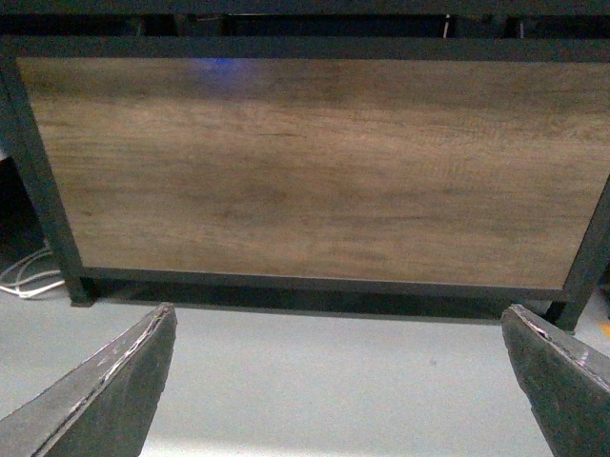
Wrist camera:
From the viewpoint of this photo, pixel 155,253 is 74.8 centimetres away.
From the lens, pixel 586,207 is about 63.6 centimetres away.
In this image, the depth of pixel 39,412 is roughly 6.3 centimetres.
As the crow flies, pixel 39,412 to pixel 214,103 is 58.2 centimetres.
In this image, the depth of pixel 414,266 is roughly 72.5 centimetres.
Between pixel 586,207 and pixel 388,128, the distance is 37.0 centimetres.
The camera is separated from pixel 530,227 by 66.3 centimetres.
